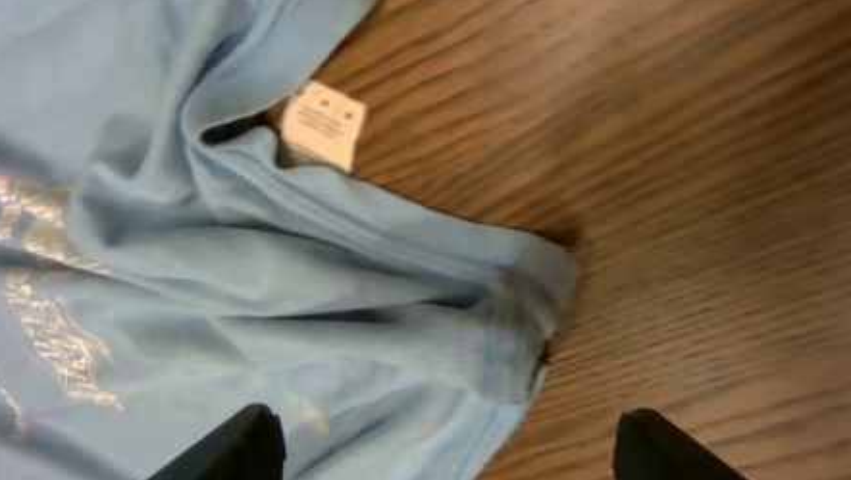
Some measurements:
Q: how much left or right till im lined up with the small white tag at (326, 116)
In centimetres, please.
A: left 3.8
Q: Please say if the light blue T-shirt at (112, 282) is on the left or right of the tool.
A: left
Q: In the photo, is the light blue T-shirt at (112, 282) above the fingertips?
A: yes
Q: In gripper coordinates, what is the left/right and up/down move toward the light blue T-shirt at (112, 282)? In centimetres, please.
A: left 14.2, down 6.5
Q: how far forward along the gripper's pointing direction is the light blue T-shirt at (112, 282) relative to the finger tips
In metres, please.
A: 0.153
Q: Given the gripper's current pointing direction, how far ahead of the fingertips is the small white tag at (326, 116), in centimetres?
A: 11.6
